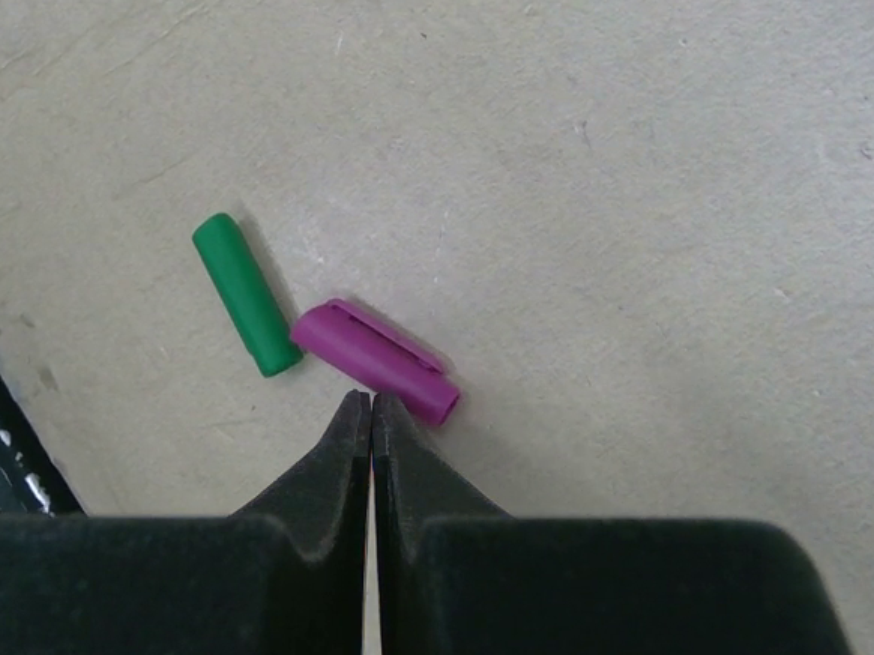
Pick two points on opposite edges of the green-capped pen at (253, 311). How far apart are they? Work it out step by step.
Real size ≈ 4.2 cm
Edges: (208, 219), (283, 370)
Size in the image = √((283 - 208)² + (370 - 219)²) = 169 px
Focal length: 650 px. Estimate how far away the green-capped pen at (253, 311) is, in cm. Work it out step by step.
Distance = focal length · real size / size in the image = 650 · 4.2 / 169 = 16.2 cm
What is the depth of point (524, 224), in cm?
14.2
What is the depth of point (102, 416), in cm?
19.9
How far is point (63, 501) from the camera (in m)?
0.210
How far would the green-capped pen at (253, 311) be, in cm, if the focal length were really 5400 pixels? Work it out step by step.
Distance = focal length · real size / size in the image = 5400 · 4.2 / 169 = 134.2 cm
